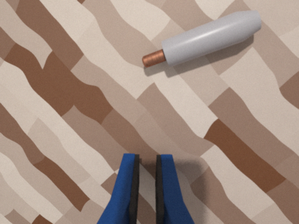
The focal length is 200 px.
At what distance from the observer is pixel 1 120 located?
127mm

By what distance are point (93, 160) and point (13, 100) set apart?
0.059 m

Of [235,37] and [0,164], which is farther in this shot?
[0,164]

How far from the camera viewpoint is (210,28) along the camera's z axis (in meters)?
0.082

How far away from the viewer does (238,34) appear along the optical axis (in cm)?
8.1

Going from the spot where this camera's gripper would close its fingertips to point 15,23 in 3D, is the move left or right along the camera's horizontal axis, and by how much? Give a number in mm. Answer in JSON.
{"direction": "left", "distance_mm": 71}

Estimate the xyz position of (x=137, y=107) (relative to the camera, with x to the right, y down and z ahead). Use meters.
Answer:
(-0.006, -0.002, 0.108)

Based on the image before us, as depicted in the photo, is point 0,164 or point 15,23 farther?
point 0,164

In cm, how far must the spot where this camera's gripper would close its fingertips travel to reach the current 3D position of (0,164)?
10.2

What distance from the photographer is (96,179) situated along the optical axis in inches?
4.86

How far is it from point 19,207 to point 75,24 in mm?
127

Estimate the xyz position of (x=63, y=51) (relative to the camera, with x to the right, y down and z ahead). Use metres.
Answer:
(-0.045, -0.032, 0.109)

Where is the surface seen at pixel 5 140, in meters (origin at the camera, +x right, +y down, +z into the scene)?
(-0.092, 0.018, 0.130)

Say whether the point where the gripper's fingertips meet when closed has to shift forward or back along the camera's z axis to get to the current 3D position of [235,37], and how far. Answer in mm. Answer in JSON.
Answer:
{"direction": "back", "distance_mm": 26}

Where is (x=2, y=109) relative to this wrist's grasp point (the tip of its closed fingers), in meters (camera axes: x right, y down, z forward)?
(-0.089, -0.031, 0.017)

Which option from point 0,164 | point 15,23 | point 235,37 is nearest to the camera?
point 235,37

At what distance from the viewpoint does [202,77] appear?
9.8 cm

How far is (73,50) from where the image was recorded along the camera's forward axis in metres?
0.107

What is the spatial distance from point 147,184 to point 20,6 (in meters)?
0.118

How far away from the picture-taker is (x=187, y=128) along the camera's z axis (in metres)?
0.105

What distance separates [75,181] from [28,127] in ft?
0.143

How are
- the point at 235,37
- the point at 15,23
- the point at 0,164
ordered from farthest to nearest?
the point at 0,164
the point at 15,23
the point at 235,37

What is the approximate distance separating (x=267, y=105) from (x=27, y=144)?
0.447 feet

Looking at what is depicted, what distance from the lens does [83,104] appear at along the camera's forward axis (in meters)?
0.113

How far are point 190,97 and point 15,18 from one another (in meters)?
0.102

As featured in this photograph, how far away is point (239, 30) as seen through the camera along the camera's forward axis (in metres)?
0.080
